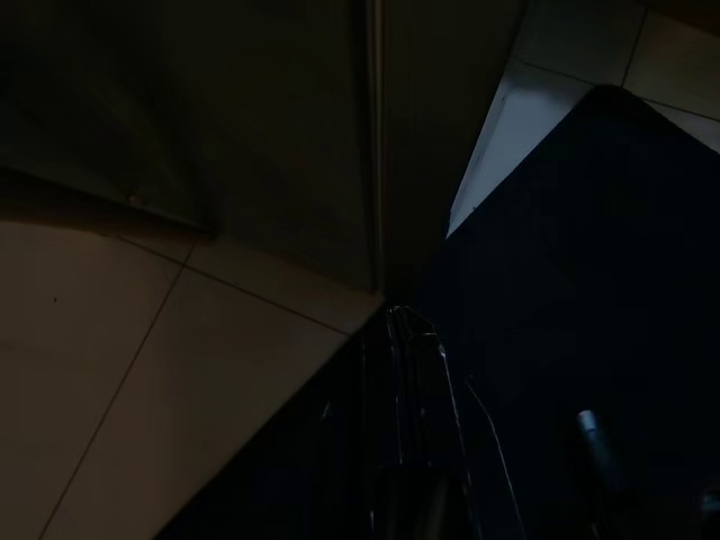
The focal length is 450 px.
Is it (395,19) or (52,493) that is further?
(52,493)

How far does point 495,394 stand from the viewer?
667 millimetres

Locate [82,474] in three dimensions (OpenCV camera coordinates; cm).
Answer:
(-44.1, 32.1, 70.7)

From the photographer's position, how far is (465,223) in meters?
0.738

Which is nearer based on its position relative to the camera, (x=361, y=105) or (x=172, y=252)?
(x=361, y=105)

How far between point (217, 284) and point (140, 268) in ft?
0.477

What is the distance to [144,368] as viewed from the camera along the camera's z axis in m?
0.740

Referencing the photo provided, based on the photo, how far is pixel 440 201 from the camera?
30.4 centimetres

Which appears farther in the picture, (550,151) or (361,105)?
(550,151)

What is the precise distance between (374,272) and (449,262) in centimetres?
19.3

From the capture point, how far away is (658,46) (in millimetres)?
823

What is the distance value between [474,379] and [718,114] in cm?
65.2

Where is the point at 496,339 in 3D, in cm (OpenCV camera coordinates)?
(20.9, 10.2, 68.8)

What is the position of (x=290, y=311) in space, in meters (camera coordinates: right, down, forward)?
(-0.114, 0.064, 0.740)

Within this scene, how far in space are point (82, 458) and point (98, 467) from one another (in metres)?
0.031

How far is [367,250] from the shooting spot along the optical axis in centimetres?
48.8

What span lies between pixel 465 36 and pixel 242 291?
25.43 inches

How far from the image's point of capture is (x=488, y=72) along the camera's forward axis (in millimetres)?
179

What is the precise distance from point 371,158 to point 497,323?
48.5 centimetres

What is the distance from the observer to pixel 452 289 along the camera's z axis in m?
0.711

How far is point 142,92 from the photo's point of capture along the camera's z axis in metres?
0.337
